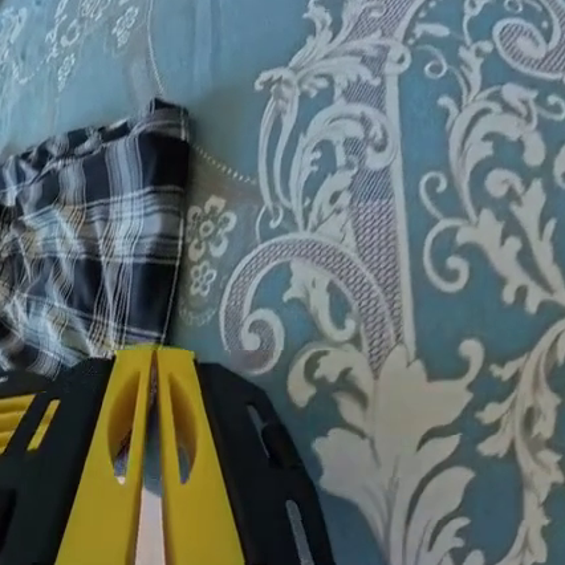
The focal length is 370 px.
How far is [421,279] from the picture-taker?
0.20m

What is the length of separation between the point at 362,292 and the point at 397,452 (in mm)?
88

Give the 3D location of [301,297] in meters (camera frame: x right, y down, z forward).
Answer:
(0.012, 0.009, 0.235)

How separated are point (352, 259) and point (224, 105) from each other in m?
0.17

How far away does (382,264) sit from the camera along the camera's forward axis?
0.21m

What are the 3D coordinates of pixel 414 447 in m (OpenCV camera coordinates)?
(0.074, 0.080, 0.184)

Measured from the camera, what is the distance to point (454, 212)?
203 mm

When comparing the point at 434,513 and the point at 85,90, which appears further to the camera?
the point at 85,90

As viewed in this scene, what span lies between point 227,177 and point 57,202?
21.6cm

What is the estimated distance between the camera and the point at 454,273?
197 millimetres

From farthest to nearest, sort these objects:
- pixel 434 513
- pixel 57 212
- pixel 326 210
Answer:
pixel 57 212 > pixel 326 210 > pixel 434 513

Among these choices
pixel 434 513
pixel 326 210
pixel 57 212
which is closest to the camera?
pixel 434 513

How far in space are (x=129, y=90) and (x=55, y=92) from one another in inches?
8.65

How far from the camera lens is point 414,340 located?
7.82 inches

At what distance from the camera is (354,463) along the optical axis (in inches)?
7.68

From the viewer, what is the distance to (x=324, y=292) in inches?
9.02

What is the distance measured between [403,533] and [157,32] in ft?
1.61

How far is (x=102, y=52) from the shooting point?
0.42 m

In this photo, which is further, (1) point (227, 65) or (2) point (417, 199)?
(1) point (227, 65)

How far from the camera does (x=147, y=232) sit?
284 mm

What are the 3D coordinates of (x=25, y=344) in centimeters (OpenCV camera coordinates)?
(-29.8, 6.5, 36.1)

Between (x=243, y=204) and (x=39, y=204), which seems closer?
(x=243, y=204)

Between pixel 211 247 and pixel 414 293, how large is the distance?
14.6 cm
